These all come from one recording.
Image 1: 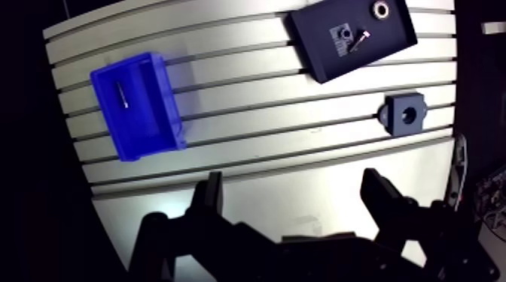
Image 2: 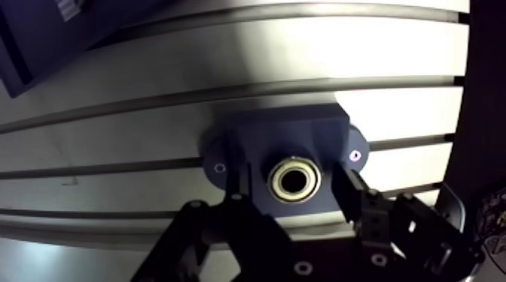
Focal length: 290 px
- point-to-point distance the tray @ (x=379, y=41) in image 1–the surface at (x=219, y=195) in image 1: 44.5 centimeters
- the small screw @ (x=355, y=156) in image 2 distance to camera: 19.5 centimeters
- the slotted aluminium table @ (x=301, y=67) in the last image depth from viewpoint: 17.5 centimeters
